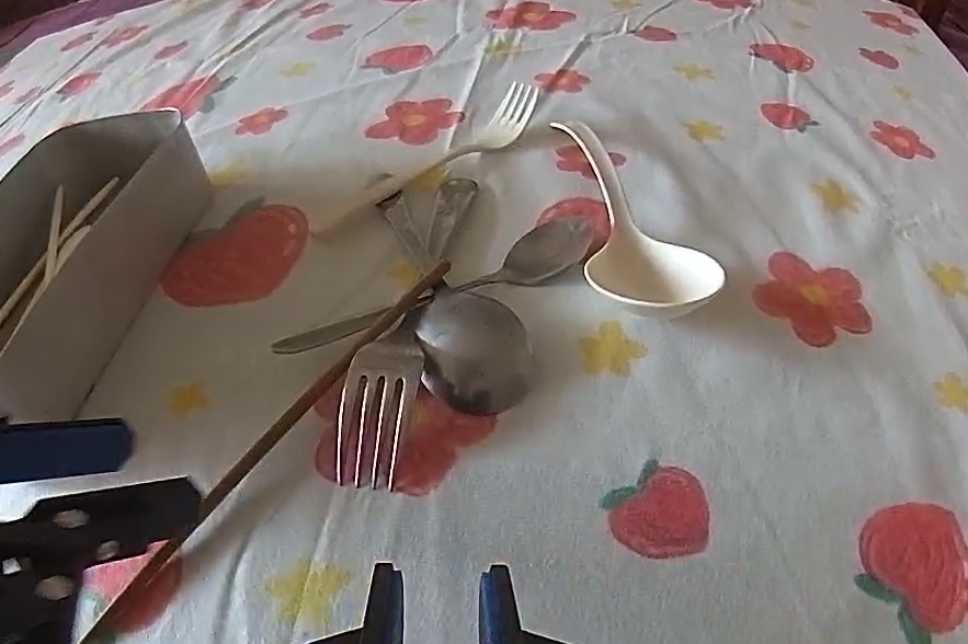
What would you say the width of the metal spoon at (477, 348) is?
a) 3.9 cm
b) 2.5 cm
a
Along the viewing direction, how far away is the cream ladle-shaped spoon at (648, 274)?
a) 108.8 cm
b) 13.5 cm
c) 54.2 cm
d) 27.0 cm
d
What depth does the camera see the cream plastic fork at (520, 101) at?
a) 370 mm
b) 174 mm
a
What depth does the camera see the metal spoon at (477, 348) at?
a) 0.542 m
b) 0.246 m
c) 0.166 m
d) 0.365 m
b
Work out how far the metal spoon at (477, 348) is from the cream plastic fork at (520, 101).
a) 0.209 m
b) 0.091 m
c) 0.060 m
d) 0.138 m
a
